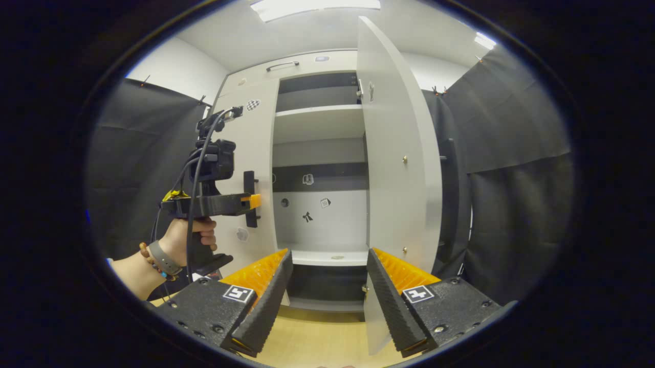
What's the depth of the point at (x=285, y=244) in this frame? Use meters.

roughly 0.62 m

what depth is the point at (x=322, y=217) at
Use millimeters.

roughly 639 mm

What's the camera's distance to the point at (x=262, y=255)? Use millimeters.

roughly 379 mm

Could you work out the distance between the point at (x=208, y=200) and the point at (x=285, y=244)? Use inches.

roughly 20 in

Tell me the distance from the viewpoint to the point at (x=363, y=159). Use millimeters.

roughly 614 mm

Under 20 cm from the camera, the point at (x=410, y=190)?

yep

